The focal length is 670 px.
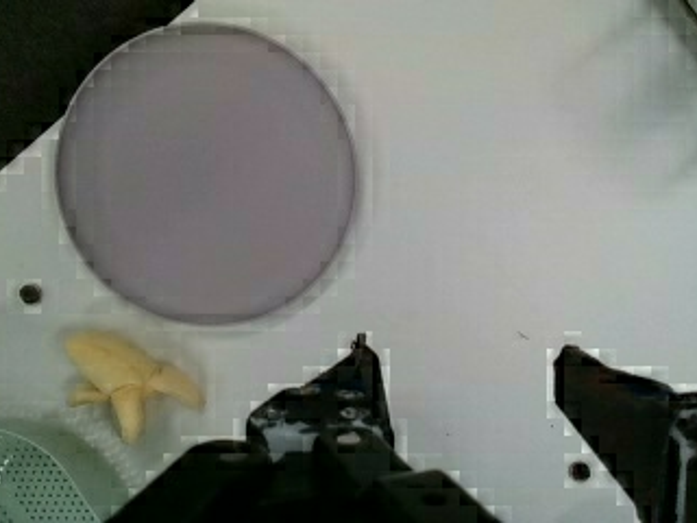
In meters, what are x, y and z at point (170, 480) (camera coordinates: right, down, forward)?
(-0.026, 0.031, 0.097)

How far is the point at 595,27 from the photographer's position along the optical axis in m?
0.552

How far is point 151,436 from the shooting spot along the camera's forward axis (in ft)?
1.781

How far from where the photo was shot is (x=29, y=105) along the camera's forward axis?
1342 mm

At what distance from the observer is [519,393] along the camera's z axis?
55.3 centimetres

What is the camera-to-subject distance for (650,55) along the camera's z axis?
0.555m

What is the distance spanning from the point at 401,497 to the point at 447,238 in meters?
0.469

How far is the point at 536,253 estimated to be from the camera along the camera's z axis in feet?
1.809

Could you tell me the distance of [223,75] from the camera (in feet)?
1.706

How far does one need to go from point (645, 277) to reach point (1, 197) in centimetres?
52.5

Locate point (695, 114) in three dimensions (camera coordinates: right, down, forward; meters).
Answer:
(0.286, -0.121, 0.557)

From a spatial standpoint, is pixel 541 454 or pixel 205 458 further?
pixel 541 454

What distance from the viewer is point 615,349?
55.6 cm

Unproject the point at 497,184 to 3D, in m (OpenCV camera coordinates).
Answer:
(0.121, -0.063, 0.544)

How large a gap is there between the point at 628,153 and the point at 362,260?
0.236 meters

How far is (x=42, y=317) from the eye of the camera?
540 millimetres

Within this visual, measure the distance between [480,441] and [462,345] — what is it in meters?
0.079

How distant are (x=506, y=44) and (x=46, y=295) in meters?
0.424

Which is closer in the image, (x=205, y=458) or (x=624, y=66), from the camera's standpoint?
(x=205, y=458)

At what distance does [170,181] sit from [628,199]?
1.213 feet
